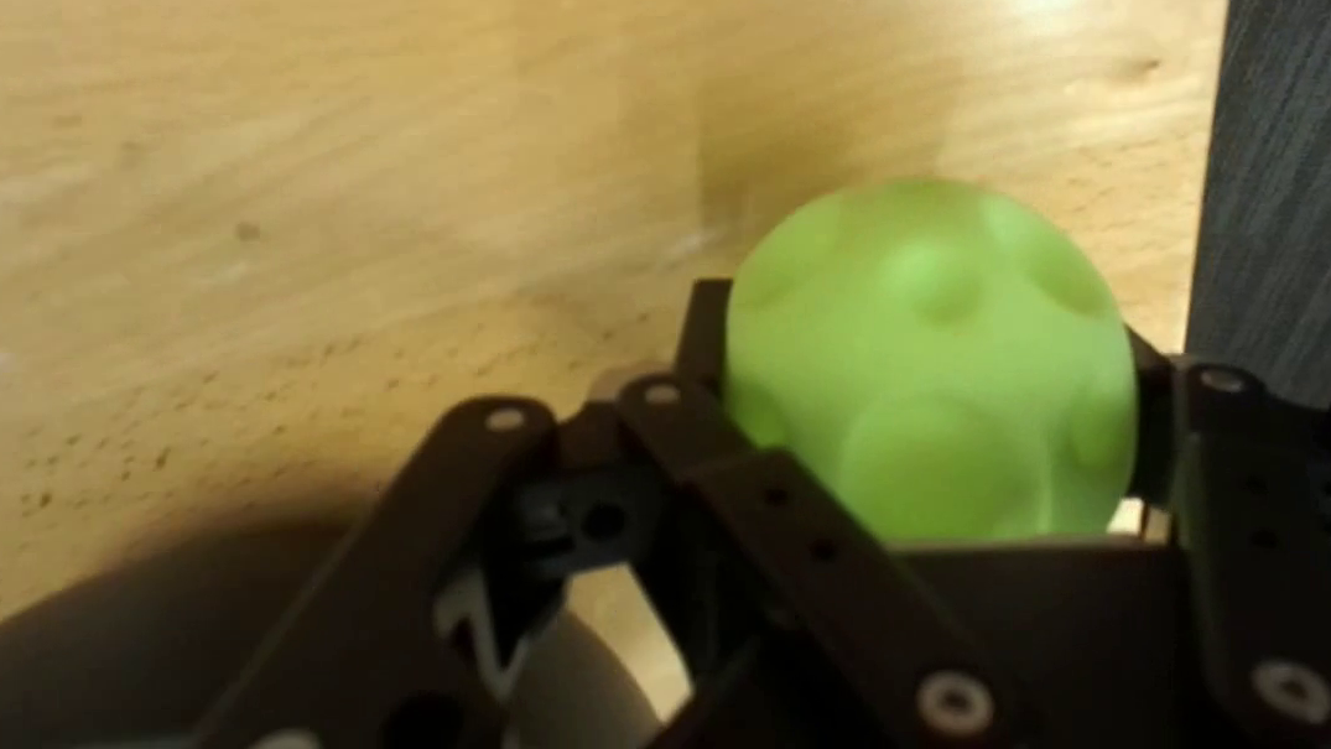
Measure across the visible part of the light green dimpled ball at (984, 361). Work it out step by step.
Real size: about 5.8 cm
Endpoints: (727, 361), (1133, 361)
Size in pixels = 1133 - 727 = 406 px
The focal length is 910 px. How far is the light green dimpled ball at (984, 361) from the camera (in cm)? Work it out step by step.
Distance from the camera = focal length * real size / size in pixels = 910 * 5.8 / 406 = 13.0 cm
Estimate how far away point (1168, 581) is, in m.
0.088
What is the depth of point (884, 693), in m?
0.067
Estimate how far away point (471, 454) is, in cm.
10.6
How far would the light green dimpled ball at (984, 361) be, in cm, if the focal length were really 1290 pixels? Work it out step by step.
Distance from the camera = focal length * real size / size in pixels = 1290 * 5.8 / 406 = 18.4 cm
